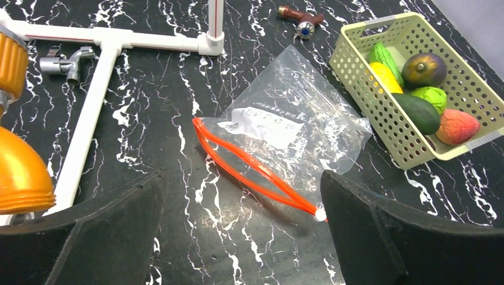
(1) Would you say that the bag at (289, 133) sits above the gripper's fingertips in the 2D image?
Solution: Yes.
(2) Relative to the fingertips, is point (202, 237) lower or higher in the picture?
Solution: Lower.
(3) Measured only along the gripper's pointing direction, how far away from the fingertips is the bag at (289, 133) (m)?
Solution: Around 0.153 m.
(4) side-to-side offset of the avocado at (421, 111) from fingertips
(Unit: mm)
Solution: Right 283 mm.
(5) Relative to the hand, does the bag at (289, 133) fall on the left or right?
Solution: Right.
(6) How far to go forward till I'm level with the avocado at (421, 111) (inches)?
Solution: Around 8.8 in.
